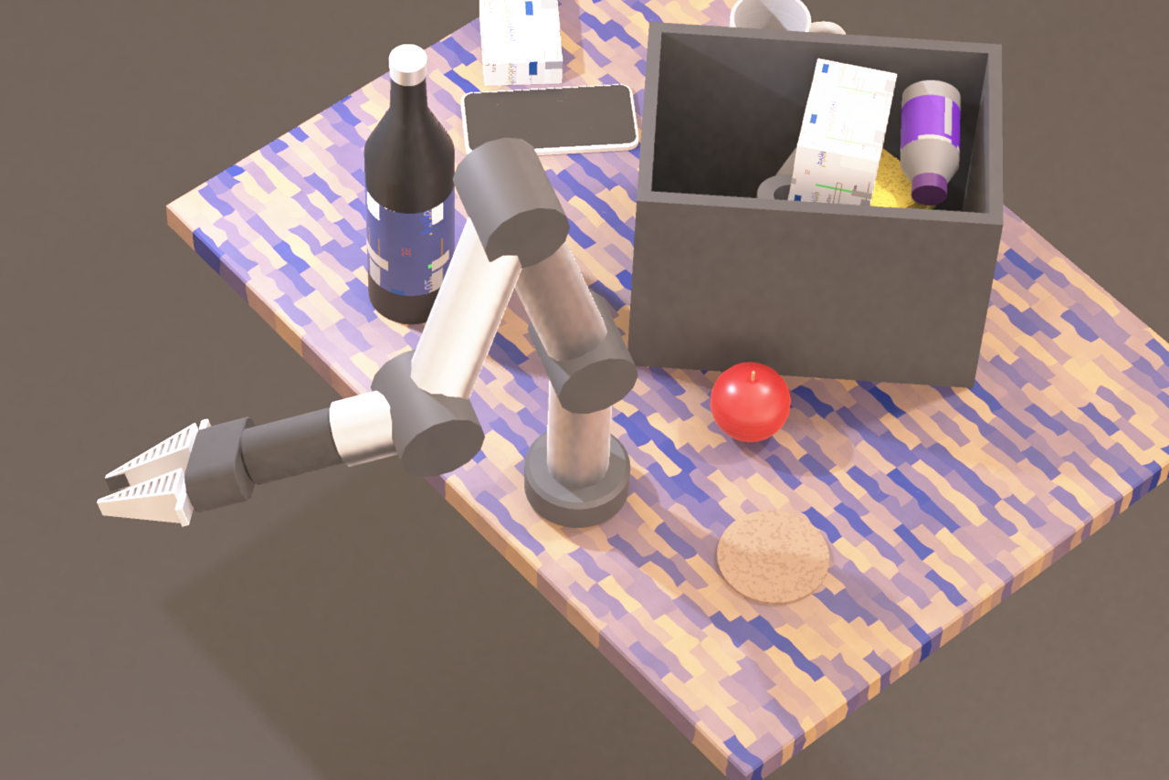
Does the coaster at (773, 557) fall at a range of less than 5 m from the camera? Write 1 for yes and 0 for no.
1
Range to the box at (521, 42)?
Measured from the camera, the box at (521, 42) is 3.39 m away.
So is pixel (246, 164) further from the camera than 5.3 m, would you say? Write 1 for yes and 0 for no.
0
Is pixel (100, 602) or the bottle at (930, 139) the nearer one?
Between pixel (100, 602) and the bottle at (930, 139), the one that comes first in depth is the bottle at (930, 139).
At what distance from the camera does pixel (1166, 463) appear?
Measured from the camera, pixel (1166, 463) is 3.16 m away.
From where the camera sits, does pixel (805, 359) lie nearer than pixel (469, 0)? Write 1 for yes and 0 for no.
1
